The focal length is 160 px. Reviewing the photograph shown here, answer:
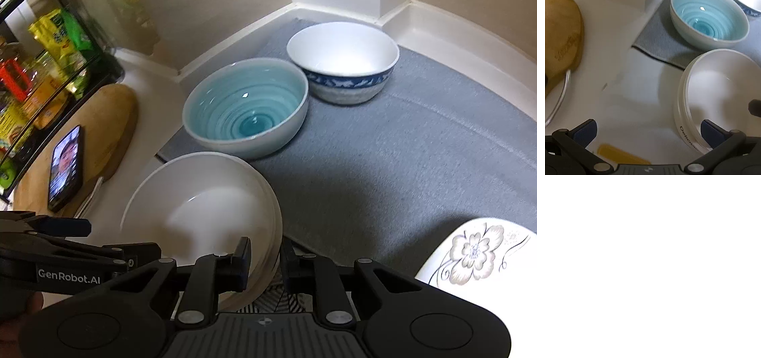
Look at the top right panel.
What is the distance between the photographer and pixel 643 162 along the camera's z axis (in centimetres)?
17.2

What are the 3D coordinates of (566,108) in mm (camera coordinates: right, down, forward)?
(-117, 29, 197)

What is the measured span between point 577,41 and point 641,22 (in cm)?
10.7

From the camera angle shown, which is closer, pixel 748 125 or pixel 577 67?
pixel 748 125

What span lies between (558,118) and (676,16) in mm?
205

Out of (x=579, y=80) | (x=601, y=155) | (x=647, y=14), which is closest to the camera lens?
(x=601, y=155)

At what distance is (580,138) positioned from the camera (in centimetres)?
10.3

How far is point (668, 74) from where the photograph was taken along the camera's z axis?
0.731 ft

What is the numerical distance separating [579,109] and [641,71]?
0.100 metres

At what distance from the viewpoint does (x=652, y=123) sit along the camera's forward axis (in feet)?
0.637

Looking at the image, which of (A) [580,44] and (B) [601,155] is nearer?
(B) [601,155]

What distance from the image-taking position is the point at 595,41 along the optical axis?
23.8cm

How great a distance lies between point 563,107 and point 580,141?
119 millimetres

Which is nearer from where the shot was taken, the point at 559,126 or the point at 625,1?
the point at 559,126

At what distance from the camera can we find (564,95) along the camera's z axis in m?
0.198

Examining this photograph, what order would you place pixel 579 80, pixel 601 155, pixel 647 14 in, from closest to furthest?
pixel 601 155
pixel 579 80
pixel 647 14

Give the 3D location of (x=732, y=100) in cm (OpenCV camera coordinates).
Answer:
(10.2, 1.7, 19.2)

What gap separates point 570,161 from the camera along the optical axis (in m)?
0.059

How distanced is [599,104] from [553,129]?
75mm

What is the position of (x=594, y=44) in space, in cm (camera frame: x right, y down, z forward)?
(-9.0, -6.7, 23.6)

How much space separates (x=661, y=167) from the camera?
0.062 meters

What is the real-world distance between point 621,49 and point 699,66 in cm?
11.9

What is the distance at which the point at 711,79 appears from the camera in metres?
0.193
